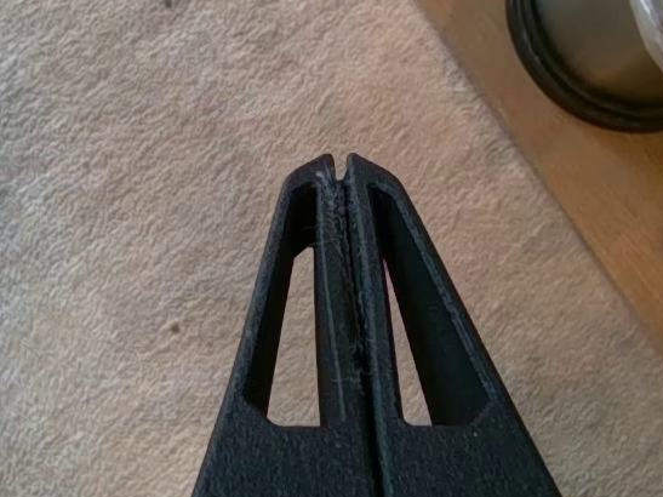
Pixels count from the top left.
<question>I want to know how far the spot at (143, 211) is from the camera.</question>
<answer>Estimated at 26.6 in.</answer>
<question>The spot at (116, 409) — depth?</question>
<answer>Looks like 26.0 in.</answer>
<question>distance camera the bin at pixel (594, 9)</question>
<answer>24.9 in.</answer>
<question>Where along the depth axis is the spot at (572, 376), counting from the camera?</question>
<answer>27.6 in, roughly.</answer>
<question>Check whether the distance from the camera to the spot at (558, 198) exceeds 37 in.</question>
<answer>nope</answer>
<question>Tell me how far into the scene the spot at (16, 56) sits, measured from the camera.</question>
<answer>Estimated at 26.5 in.</answer>
